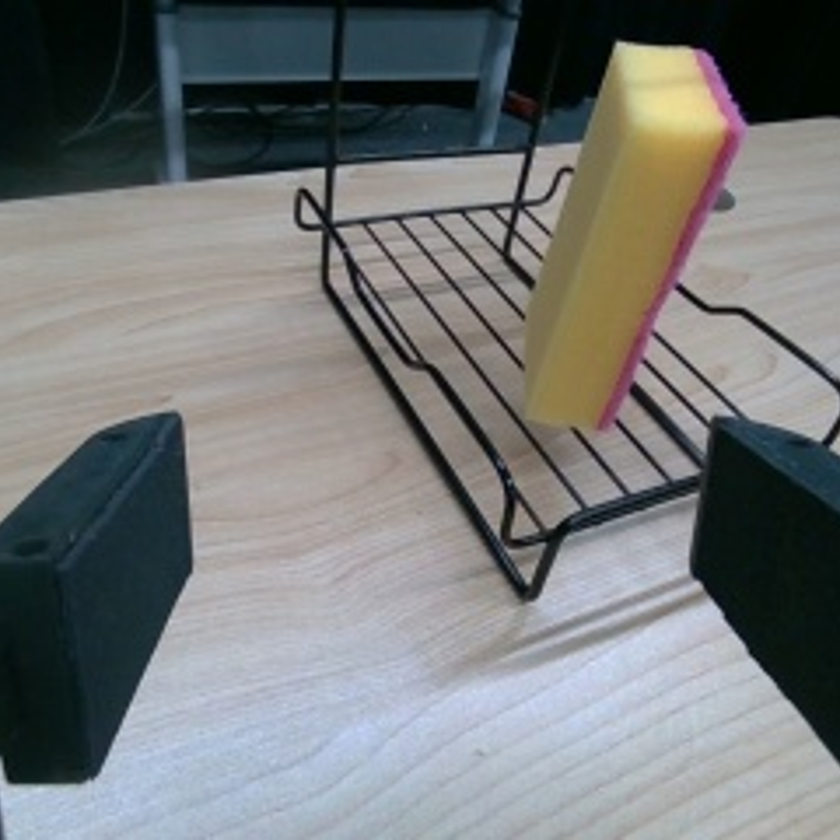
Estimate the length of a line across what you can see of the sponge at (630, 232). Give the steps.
Physical size ≈ 12.2 cm
Edges: (567, 424), (692, 49)
Size in pixels = sqrt((692 - 567)^2 + (424 - 49)^2) = 395 px
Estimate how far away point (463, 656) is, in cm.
23.7
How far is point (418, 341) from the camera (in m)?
0.35
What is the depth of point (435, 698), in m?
0.23
